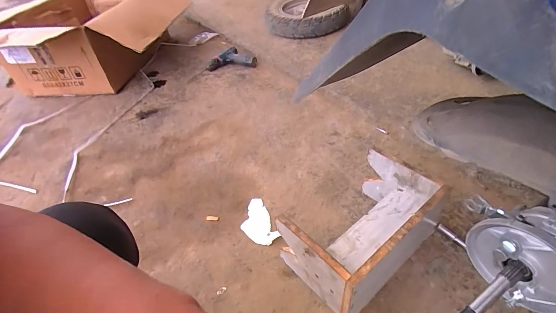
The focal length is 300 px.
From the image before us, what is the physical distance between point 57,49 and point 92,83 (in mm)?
161

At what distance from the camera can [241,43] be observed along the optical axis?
60.72 inches

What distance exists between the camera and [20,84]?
4.228 ft

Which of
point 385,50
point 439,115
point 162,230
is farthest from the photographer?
point 162,230

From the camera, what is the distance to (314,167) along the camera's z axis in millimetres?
871

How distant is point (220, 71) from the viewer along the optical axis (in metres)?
1.364

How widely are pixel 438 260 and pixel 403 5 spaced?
60.3cm

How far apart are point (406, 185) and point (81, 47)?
124.9 centimetres

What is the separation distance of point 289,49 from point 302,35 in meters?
0.122

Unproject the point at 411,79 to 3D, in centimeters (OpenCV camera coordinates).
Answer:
(49.8, -28.5, 113.7)

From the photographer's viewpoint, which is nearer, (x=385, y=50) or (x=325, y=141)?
(x=385, y=50)

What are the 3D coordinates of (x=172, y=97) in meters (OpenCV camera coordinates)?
(-0.430, -0.241, 1.245)

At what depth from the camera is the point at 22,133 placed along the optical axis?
114.4 centimetres

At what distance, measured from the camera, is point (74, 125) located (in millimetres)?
1150

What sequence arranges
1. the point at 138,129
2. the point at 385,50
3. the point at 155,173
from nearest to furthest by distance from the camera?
1. the point at 385,50
2. the point at 155,173
3. the point at 138,129

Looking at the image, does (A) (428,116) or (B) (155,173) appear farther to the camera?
(B) (155,173)

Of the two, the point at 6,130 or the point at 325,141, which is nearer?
the point at 325,141

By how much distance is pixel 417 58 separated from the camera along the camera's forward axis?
127.0 centimetres

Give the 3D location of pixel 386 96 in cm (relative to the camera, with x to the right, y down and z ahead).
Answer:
(37.9, -21.1, 106.8)

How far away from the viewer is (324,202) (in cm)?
78.2

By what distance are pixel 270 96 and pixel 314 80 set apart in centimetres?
82.9

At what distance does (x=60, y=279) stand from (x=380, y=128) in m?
0.927

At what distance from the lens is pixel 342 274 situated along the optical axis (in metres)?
0.470
